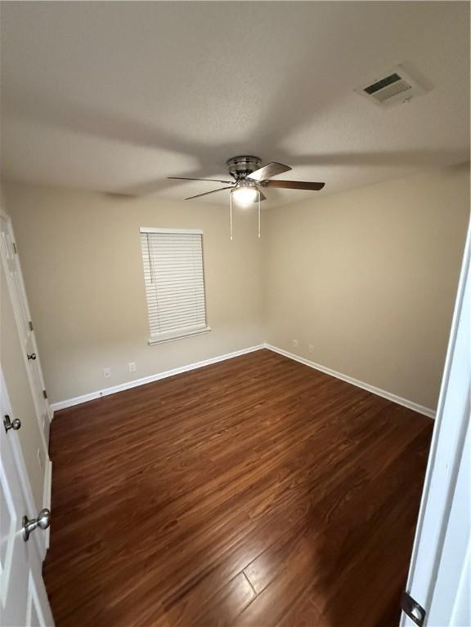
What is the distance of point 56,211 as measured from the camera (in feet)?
8.67

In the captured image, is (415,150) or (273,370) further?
(273,370)

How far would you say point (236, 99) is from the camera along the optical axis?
125 cm

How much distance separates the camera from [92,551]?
1.51 meters

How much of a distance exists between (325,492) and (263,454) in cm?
55

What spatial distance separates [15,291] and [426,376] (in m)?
3.88

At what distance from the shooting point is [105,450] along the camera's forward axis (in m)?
2.33

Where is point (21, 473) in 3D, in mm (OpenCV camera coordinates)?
(-1003, 750, 1205)

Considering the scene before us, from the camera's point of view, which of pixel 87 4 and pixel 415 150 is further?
pixel 415 150

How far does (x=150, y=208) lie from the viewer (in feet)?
10.3

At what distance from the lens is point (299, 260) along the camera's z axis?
376 cm

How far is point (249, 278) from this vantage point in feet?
13.9

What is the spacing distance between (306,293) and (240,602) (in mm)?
3200

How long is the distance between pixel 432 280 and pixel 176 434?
2.91 meters

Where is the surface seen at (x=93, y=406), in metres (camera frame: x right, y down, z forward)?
(-1.66, 1.08, 3.00)

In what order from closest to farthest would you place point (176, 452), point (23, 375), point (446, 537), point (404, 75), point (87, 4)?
point (446, 537)
point (87, 4)
point (404, 75)
point (23, 375)
point (176, 452)

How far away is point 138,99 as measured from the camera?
122 centimetres

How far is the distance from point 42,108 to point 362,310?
325 centimetres

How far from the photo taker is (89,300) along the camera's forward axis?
116 inches

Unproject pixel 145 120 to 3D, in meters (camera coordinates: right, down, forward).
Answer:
(-0.49, -1.05, 1.40)

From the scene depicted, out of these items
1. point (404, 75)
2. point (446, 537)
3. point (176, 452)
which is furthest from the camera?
point (176, 452)

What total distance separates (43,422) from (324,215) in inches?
150

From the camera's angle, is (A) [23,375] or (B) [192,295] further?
(B) [192,295]
